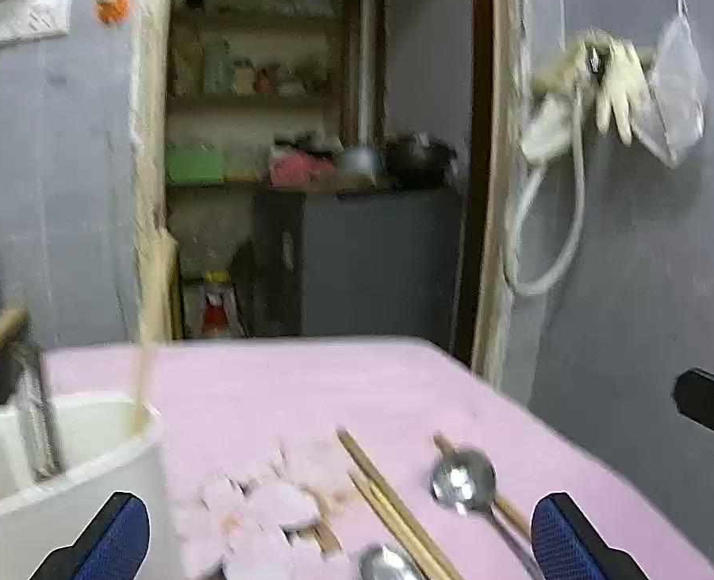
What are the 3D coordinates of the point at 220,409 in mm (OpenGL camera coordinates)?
(-116, -100, -394)

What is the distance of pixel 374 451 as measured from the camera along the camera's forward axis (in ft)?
1.169

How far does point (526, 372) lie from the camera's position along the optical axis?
1110 millimetres

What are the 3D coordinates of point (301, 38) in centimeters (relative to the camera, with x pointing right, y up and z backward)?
(-23.6, 116.7, -202.2)

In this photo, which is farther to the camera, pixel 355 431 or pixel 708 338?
pixel 708 338

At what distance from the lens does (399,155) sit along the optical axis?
1398mm

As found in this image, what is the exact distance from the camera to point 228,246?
2.092m

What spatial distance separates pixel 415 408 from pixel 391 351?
0.132 meters

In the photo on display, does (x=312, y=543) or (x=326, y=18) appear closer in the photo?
(x=312, y=543)

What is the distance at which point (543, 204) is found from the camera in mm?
1007

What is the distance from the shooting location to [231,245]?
2093mm

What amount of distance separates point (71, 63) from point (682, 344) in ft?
3.686

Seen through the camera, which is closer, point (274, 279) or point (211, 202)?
point (274, 279)

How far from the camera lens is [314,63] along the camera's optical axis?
2.064m

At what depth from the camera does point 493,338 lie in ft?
3.504

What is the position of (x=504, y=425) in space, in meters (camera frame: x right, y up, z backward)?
(0.128, -0.113, -0.391)

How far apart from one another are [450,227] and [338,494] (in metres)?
1.191

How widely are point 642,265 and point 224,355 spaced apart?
74.5 cm

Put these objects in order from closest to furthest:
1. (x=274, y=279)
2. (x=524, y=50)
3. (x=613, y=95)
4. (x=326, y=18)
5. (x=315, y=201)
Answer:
(x=613, y=95), (x=524, y=50), (x=315, y=201), (x=274, y=279), (x=326, y=18)

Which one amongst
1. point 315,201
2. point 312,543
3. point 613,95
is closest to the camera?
point 312,543

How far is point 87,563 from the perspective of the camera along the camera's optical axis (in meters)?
0.068

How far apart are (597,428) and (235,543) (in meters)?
0.883

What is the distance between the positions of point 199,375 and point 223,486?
0.171m
